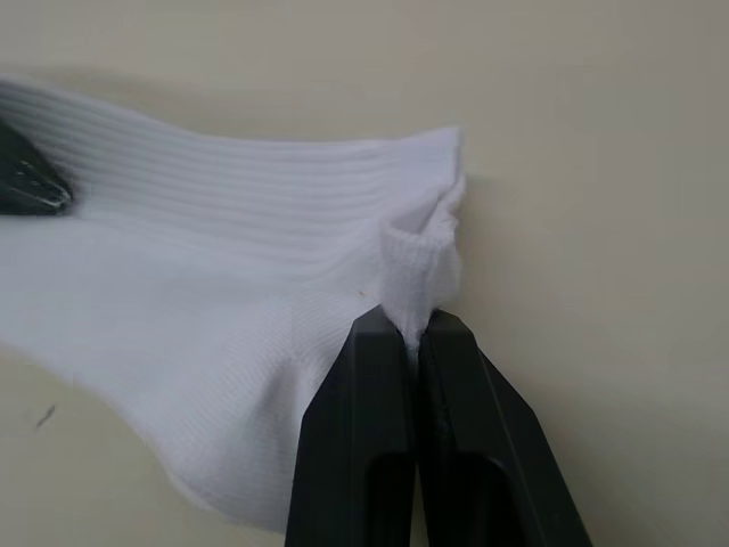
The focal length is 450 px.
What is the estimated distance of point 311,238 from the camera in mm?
116

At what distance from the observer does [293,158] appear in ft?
0.415

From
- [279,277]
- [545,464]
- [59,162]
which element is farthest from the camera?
[59,162]

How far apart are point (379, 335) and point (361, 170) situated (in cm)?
6.3

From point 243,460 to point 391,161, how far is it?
8.2cm

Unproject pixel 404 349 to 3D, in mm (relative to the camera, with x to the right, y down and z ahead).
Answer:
(6, 13, 72)

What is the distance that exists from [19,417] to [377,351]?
4.60 inches

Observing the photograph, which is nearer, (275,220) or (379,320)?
(379,320)

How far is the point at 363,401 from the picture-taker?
6.1 cm

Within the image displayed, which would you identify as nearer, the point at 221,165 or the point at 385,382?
the point at 385,382

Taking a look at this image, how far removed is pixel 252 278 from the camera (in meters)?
0.114

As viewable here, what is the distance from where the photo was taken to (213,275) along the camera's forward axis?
0.117m

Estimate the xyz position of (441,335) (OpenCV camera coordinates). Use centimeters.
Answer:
(1.2, 1.0, 7.2)

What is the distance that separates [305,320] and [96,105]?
0.362 feet

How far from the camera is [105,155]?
0.143m

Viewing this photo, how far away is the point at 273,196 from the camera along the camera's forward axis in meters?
0.124

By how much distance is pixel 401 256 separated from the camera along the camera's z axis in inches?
3.08

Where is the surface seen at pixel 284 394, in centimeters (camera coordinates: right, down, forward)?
(-1.5, 2.3, 8.1)

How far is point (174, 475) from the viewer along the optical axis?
0.076 meters

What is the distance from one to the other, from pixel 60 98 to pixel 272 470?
14.1 cm

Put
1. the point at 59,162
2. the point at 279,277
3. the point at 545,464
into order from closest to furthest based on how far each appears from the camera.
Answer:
the point at 545,464 < the point at 279,277 < the point at 59,162
